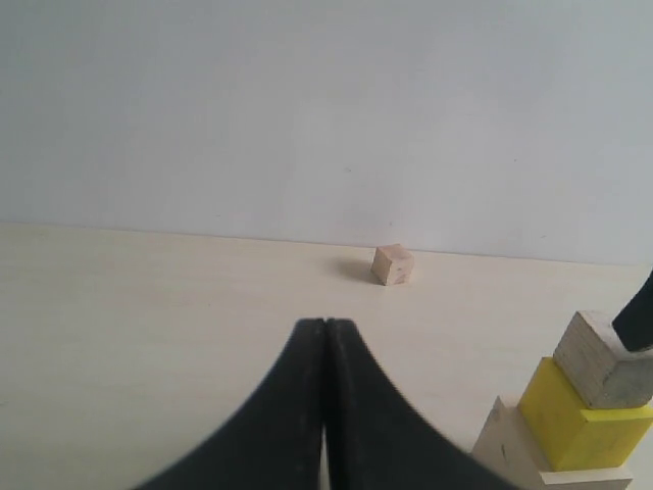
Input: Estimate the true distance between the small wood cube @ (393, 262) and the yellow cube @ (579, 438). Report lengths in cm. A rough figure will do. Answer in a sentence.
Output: A straight line from the small wood cube @ (393, 262) to the yellow cube @ (579, 438) would be 34 cm long.
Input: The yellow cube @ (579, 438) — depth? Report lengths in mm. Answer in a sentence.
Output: Looking through the camera, the yellow cube @ (579, 438) is about 361 mm away.
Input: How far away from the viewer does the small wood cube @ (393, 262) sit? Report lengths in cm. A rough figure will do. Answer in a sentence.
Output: Relative to the camera, the small wood cube @ (393, 262) sits at a depth of 67 cm.
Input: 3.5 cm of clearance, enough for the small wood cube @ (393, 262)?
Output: no
